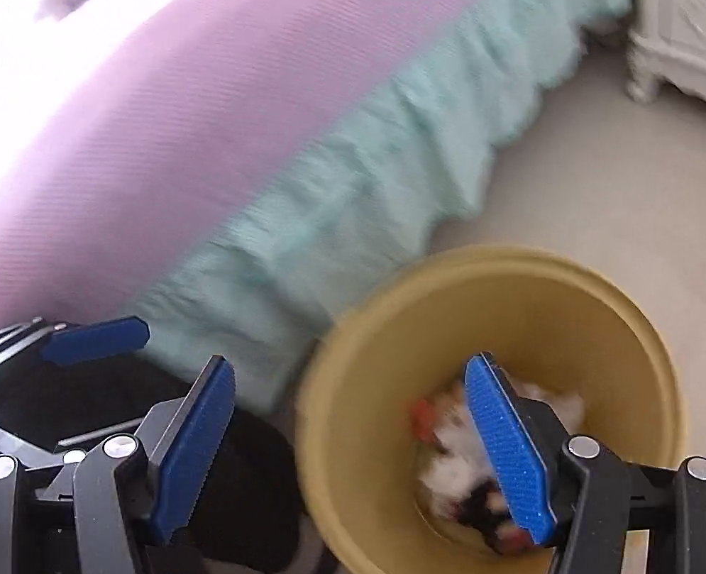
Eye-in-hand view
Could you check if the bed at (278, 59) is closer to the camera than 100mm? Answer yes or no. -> No
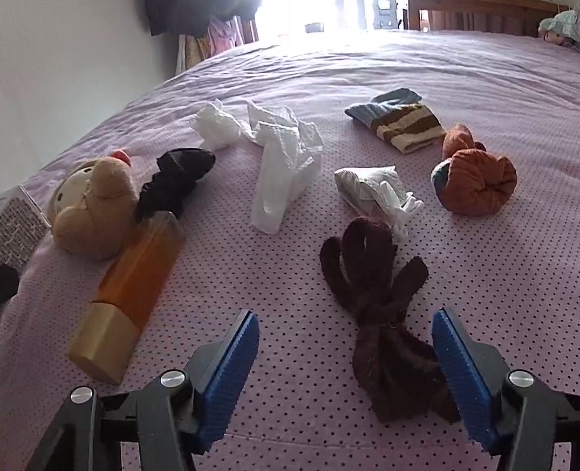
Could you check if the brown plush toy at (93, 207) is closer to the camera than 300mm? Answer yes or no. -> Yes
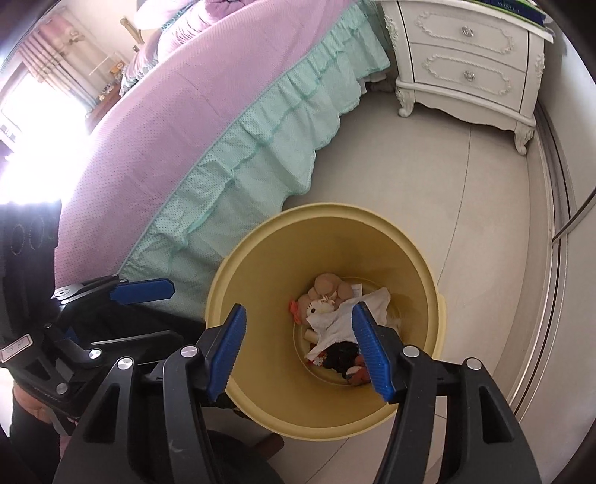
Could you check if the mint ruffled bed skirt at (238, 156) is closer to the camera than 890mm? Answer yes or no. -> Yes
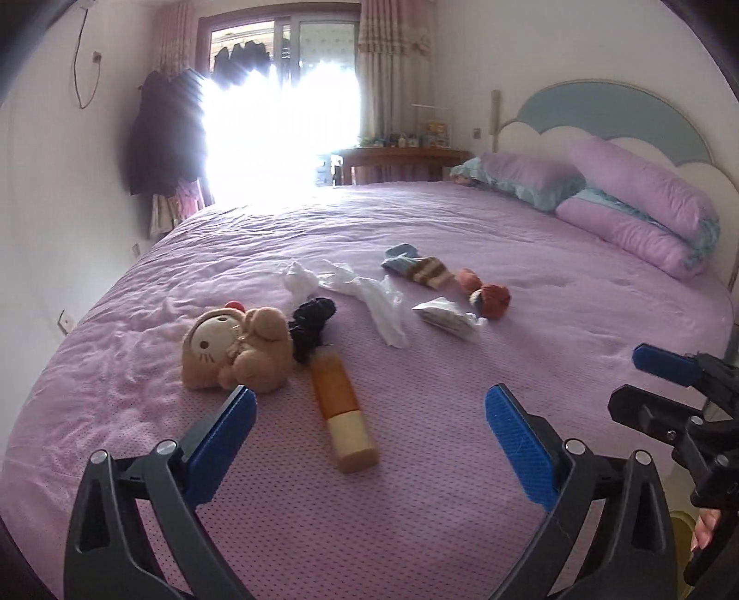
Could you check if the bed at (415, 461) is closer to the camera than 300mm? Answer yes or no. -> Yes
